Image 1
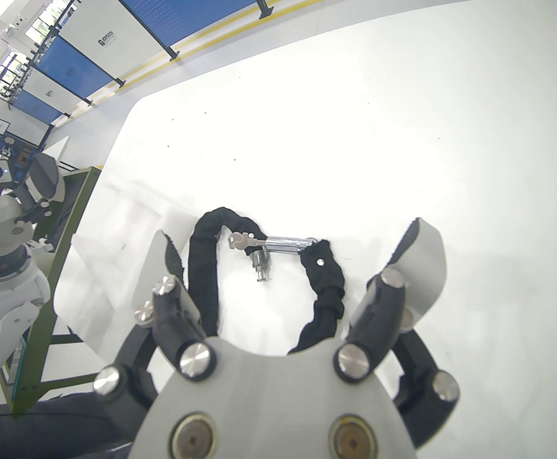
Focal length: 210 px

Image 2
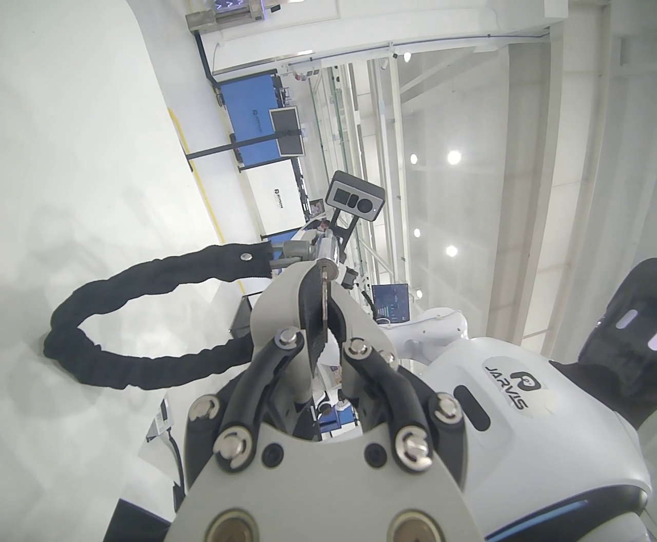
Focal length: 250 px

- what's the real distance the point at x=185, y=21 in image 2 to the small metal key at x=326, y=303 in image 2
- 441.1 cm
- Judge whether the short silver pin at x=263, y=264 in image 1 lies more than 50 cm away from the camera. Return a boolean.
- false
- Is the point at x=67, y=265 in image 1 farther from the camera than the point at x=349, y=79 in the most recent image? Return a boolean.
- false
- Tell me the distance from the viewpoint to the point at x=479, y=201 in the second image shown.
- 425.8 cm
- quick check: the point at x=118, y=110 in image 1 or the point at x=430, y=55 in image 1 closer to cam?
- the point at x=430, y=55 in image 1
